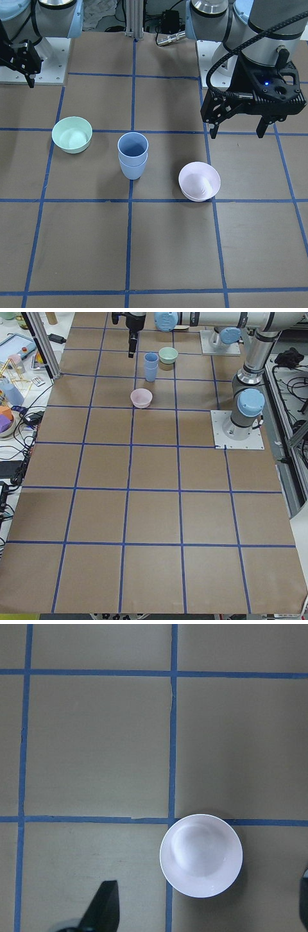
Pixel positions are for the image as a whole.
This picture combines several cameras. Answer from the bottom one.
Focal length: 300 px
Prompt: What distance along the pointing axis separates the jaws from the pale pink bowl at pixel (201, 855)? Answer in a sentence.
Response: Along where the gripper points, the separation between its tips and the pale pink bowl at pixel (201, 855) is 30.2 centimeters.

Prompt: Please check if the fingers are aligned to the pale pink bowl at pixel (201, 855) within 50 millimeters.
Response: no

